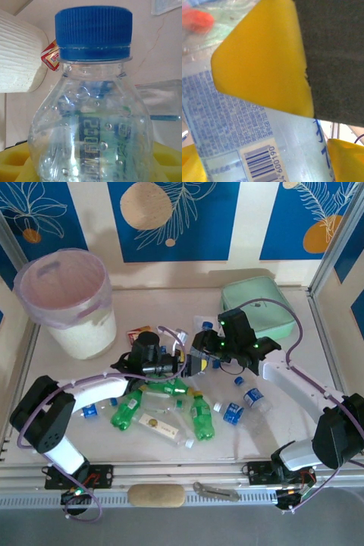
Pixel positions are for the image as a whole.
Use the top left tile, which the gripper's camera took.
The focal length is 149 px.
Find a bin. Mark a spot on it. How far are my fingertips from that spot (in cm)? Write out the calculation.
Where the fingertips would meet: pixel (91, 144), depth ≈ 9.4 cm
Bin: pixel (3, 57), depth ≈ 34.1 cm
Ahead = object depth − fingertip depth = 34.1 − 9.4 = 24.7 cm
Right of the fingertips ≈ -20.0 cm
Down from the fingertips ≈ -11.2 cm
Straight-line distance = √(ahead² + right² + down²) = √(24.7² + (-20.0)² + (-11.2)²) = 33.7 cm
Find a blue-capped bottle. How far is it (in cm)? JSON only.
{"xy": [92, 114], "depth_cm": 6.4}
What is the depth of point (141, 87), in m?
0.214
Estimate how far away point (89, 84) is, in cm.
7.0
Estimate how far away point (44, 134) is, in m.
0.066
